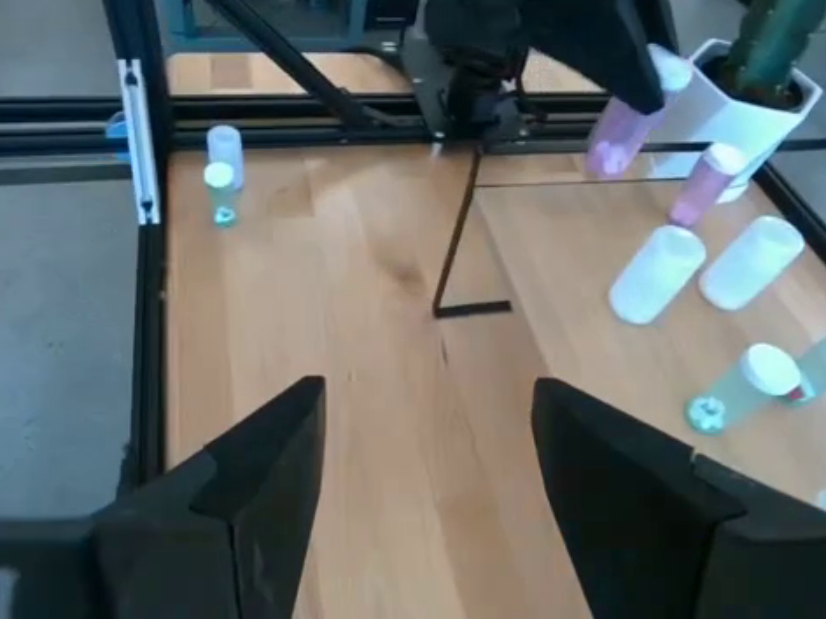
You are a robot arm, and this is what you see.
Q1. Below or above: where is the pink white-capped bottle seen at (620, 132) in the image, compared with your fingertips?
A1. above

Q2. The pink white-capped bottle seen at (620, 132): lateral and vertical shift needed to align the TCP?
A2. right 110mm, then up 36mm

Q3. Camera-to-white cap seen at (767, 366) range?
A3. around 283mm

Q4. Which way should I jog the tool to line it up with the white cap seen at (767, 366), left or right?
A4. right

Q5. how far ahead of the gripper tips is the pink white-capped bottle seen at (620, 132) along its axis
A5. around 207mm

